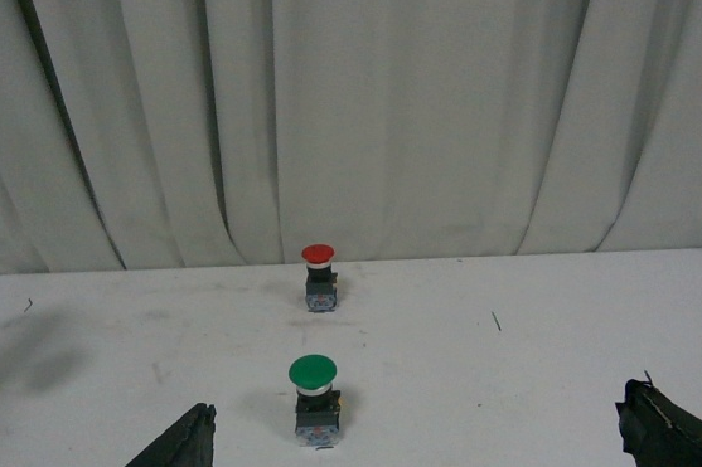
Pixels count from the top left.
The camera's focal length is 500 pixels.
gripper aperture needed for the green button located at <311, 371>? approx. 3.7 centimeters
